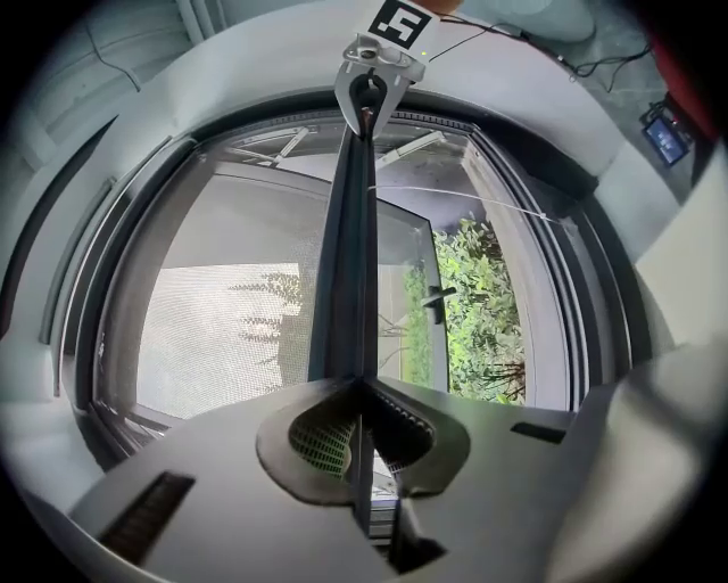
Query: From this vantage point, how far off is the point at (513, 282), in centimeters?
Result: 27 cm
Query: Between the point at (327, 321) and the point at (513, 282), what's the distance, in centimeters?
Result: 36 cm
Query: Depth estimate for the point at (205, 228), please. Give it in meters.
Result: 0.33 m
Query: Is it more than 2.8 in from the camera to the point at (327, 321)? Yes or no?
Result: yes
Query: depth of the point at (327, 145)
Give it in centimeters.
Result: 38 cm
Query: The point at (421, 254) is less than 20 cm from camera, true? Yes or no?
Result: no
